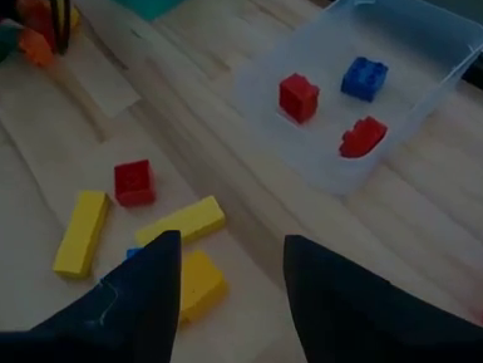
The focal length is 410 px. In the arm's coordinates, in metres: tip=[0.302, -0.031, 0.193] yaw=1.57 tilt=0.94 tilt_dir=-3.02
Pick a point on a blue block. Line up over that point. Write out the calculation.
Blue block: at (365, 75)
Where the gripper would land: (264, 362)
Gap right in the picture ≈ 0.115 m
Gap up in the picture ≈ 0.243 m
Picture right, in the arm's axes = (cos(yaw), sin(yaw)) = (cos(1.57), sin(1.57)) = (0.001, 1.000)
Picture up, in the arm's axes = (-sin(yaw), cos(yaw)) = (-1.000, 0.001)
Move = gap right × picture right + gap up × picture up = 0.115 × (0.001, 1.000) + 0.243 × (-1.000, 0.001) = (-0.243, 0.115) m
New position = tip + move = (0.302, -0.031) + (-0.243, 0.115) = (0.059, 0.084) m
Distance to move = √((-0.243)² + 0.115²) = 0.269 m
Already lined up (within 0.02 m)? 0.269 ≥ 0.02, so no
